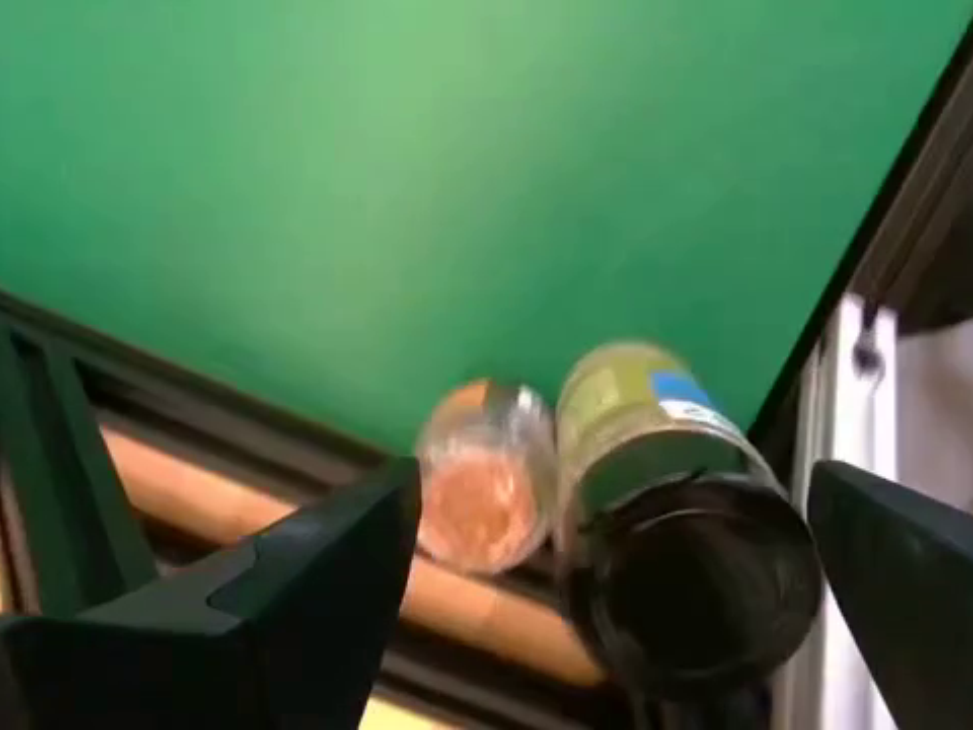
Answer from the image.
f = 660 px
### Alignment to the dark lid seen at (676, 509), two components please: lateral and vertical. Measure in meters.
right by 0.014 meters / down by 0.005 meters

